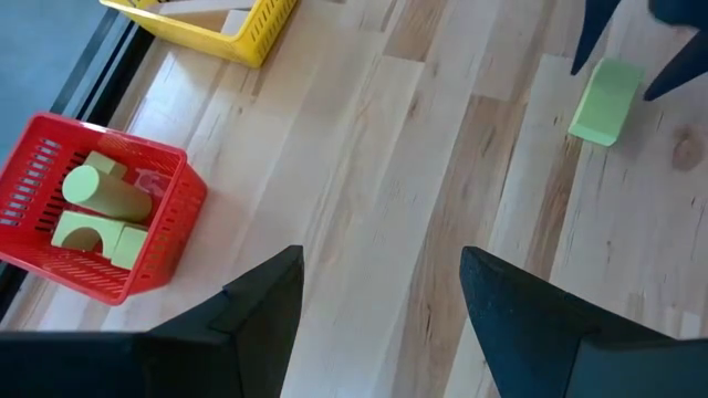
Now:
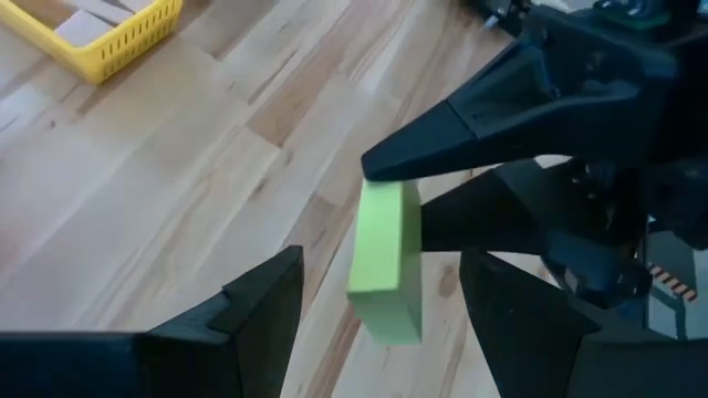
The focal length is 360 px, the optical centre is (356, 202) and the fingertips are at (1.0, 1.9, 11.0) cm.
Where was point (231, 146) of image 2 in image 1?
[376, 77]
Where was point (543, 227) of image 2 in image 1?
out of view
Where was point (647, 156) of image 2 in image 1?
out of view
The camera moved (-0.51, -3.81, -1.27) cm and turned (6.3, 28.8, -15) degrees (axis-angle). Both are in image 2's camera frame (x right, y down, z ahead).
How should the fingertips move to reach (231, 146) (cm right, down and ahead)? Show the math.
Match in image 1: (376, 77)
Lens distortion: small
Without the rotation = (376, 77) rotated by (-6.3, -28.8, 15) degrees = (218, 97)
Parallax in y = 97 - 146 = -49 px
Pixels from centre = 97 - 202 = -105 px
Depth = (focal length × move down - pixels from centre × move ahead) / parallax = (360 × (-3.81) - (-105) × (-1.27)) / (-49) = (-1371.6 - 133.35) / (-49) = -1504.95 / (-49) = 30.7 cm
Right of the camera = (x - centre x) × depth / focal length = (231 - 356) × 30.7 / 360 = -10.7 cm
Down from the camera = (y - centre y) × depth / focal length = (146 - 202) × 30.7 / 360 = -4.8 cm
From the fingertips = (right, down, depth) - fingertips = (-10.7, -4.8, 30.7) - (1.0, 1.9, 11.0) = (-11.7, -6.7, 19.7) cm
Between the fingers? no
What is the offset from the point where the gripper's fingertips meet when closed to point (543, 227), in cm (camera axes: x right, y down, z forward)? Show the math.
Match in image 1: out of view, so can't triangulate
Estimated depth ≈ 12.6 cm
Right of the camera = (x - centre x) × depth / focal length = (543 - 356) × 12.6 / 360 = 6.5 cm
Down from the camera = (y - centre y) × depth / focal length = (227 - 202) × 12.6 / 360 = 0.9 cm
From the fingertips = (right, down, depth) - fingertips = (6.5, 0.9, 12.6) - (1.0, 1.9, 11.0) = (5.5, -1.0, 1.6) cm
Between the fingers? no
